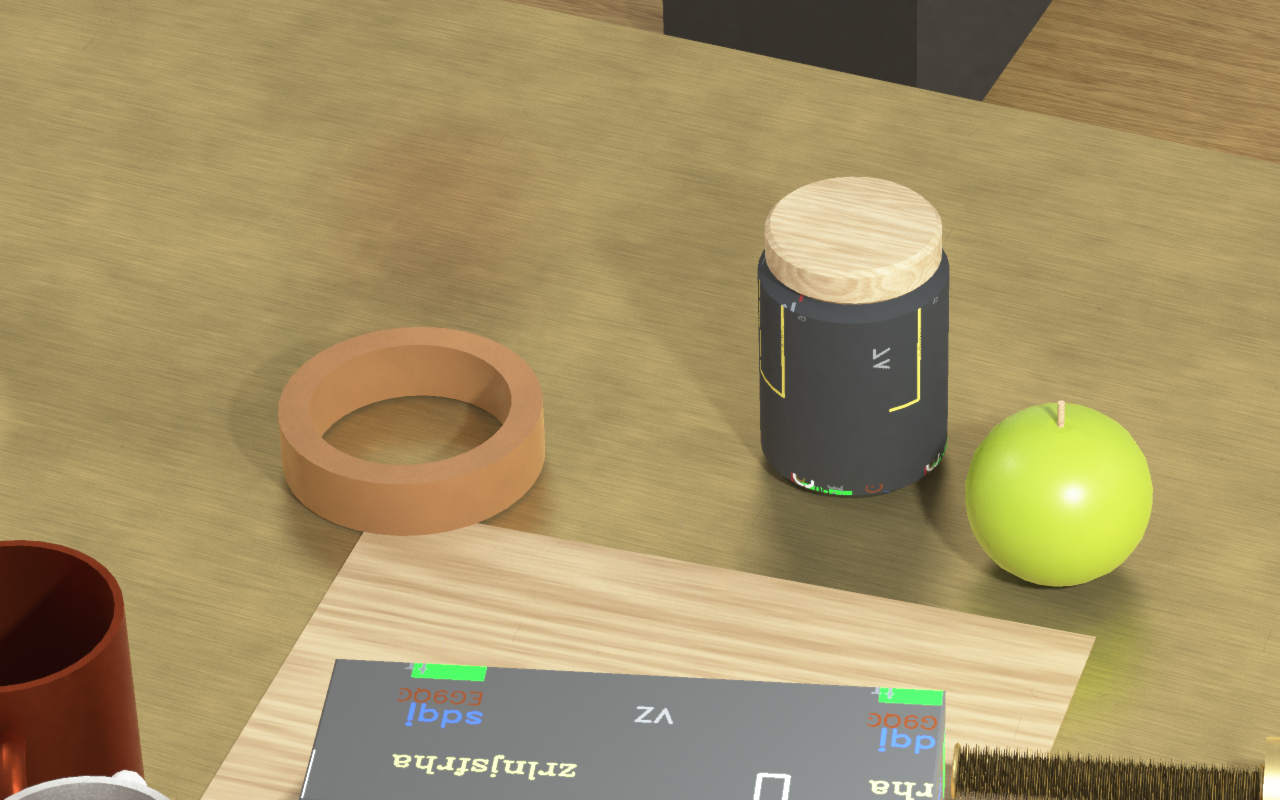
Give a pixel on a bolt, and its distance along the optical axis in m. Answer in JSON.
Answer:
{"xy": [1107, 777], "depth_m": 1.620}

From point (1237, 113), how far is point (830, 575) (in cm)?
177.5

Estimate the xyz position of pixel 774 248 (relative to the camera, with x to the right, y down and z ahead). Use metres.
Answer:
(0.049, -0.055, 1.743)

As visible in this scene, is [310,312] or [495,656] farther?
[310,312]

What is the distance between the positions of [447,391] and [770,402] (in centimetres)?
13.8

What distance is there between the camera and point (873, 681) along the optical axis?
1703mm

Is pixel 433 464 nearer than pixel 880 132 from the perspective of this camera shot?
Yes

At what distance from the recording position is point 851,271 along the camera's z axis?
5.668 feet

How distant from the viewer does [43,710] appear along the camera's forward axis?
61.04 inches

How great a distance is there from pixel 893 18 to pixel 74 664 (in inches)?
71.95

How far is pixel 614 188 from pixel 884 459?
23.9 cm

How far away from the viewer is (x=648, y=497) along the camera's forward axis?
179.4cm

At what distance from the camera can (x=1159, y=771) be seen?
1.618m

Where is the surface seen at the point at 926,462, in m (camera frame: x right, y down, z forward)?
(0.106, 0.023, 1.787)

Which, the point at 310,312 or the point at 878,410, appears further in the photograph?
the point at 310,312

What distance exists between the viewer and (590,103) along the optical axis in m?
2.014

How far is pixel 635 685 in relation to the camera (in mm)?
1373

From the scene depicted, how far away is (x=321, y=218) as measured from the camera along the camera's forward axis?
6.398ft
